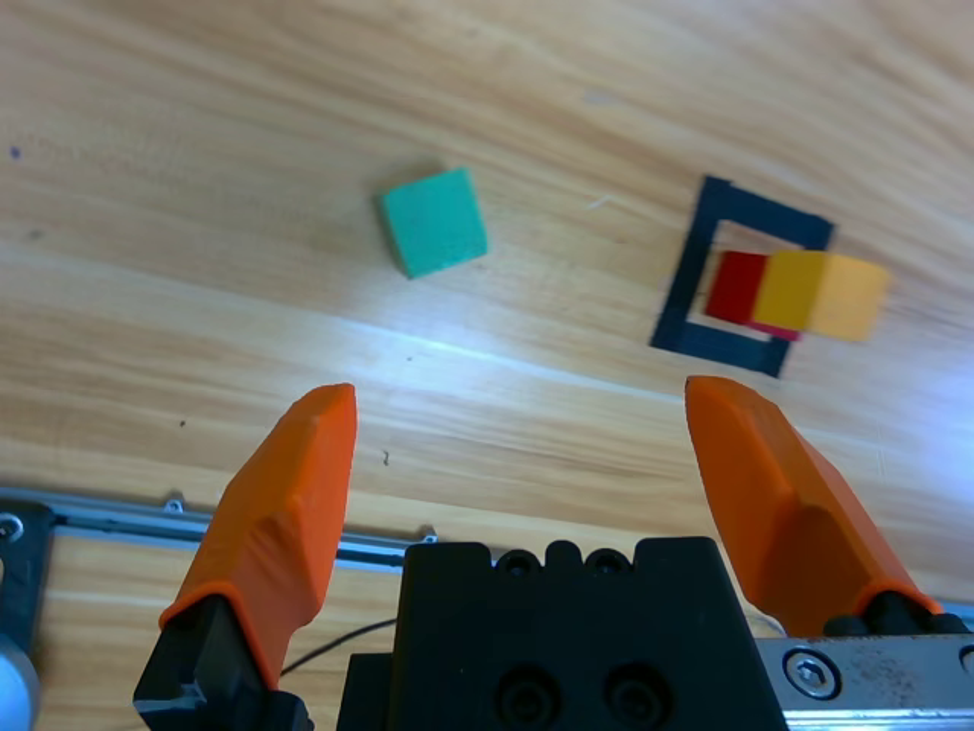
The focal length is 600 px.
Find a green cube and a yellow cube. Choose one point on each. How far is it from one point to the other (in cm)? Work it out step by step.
Green cube: pixel (434, 221), depth ≈ 26.6 cm
Yellow cube: pixel (819, 293), depth ≈ 28.4 cm
Offset across the image ≈ 18.4 cm
Depth offset = 28.4 − 26.6 = 1.8 cm
Distance = √(offset across the image² + depth offset²) = √(18.4² + 1.8²) = 18.5 cm
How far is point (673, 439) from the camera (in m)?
0.38
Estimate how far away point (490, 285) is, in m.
0.32
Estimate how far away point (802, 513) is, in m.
0.09
